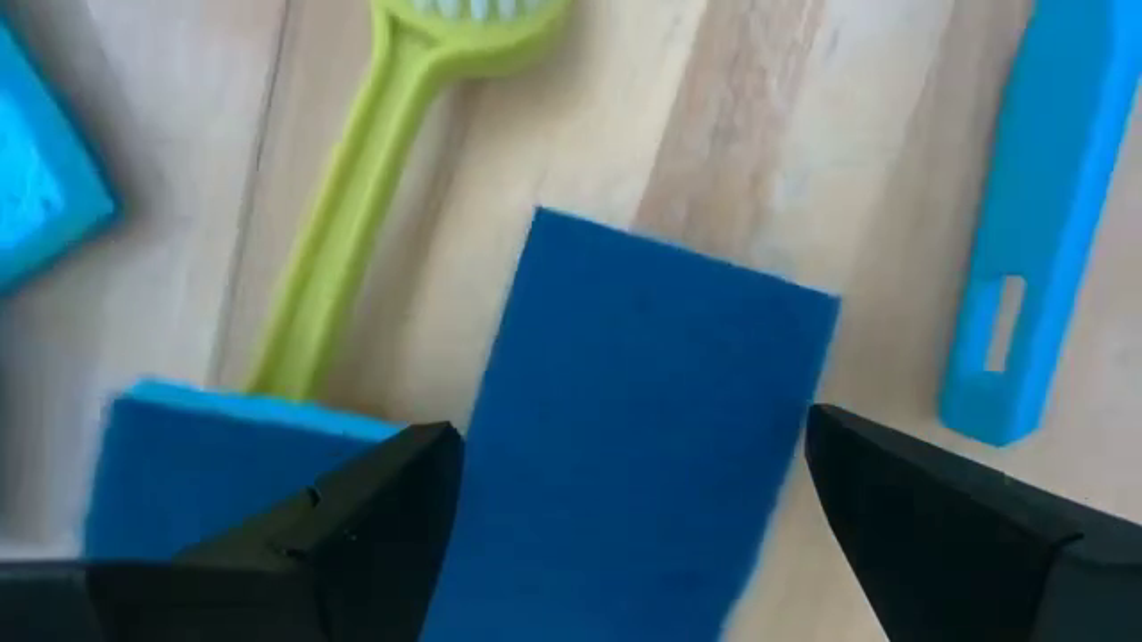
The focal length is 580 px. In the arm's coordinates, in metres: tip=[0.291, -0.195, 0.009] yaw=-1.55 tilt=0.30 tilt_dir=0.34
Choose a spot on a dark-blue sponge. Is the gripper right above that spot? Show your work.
Dark-blue sponge: at (645, 428)
Spot straight below the gripper: (629, 428)
Gap right in the picture ≈ 0.003 m
Gap up in the picture ≈ 0.000 m
Picture right, in the arm's axes = (cos(yaw), sin(yaw)) = (cos(-1.55), sin(-1.55)) = (0.021, -1.000)
Picture up, in the arm's axes = (-sin(yaw), cos(yaw)) = (1.000, 0.021)
Move = gap right × picture right + gap up × picture up = 0.003 × (0.021, -1.000) + 0.000 × (1.000, 0.021) = (0.000, -0.003) m
Goal = tip + move = (0.291, -0.195) + (0.000, -0.003) = (0.291, -0.198) m
Distance to move = √(0.000² + (-0.003)²) = 0.003 m
Lined up (within 0.02 m)? 0.003 < 0.02, so yes
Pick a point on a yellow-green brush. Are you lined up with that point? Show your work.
Yellow-green brush: at (357, 213)
Spot straight below the gripper: (629, 428)
Gap right in the picture ≈ -0.057 m
Gap up in the picture ≈ 0.043 m
Picture right, in the arm's axes = (cos(yaw), sin(yaw)) = (cos(-1.55), sin(-1.55)) = (0.021, -1.000)
Picture up, in the arm's axes = (-sin(yaw), cos(yaw)) = (1.000, 0.021)
Move = gap right × picture right + gap up × picture up = -0.057 × (0.021, -1.000) + 0.043 × (1.000, 0.021) = (0.042, 0.058) m
Goal = tip + move = (0.291, -0.195) + (0.042, 0.058) = (0.333, -0.137) m
Distance to move = √(0.042² + 0.058²) = 0.072 m
Lined up (within 0.02 m)? 0.072 ≥ 0.02, so no
